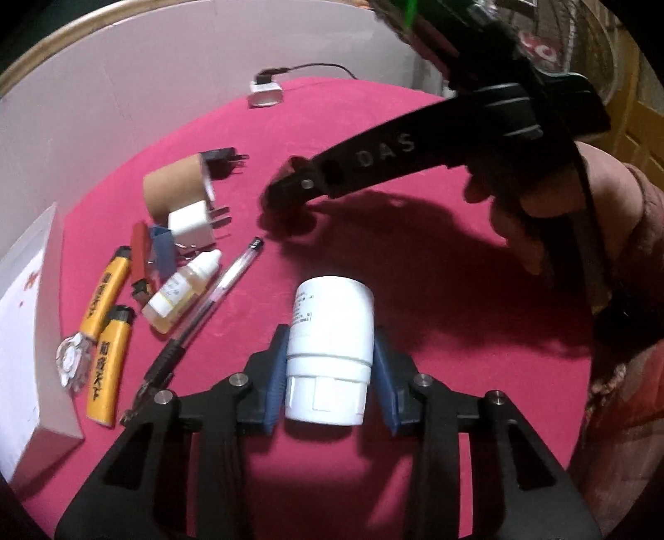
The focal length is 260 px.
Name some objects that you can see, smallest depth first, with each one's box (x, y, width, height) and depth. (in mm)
black pen: [120, 237, 144, 189]; 106 mm
white power adapter: [168, 201, 63, 53]; 148 mm
brown cardboard roll: [143, 154, 72, 73]; 150 mm
black plug adapter: [200, 147, 49, 32]; 208 mm
white power adapter: [247, 81, 36, 27]; 342 mm

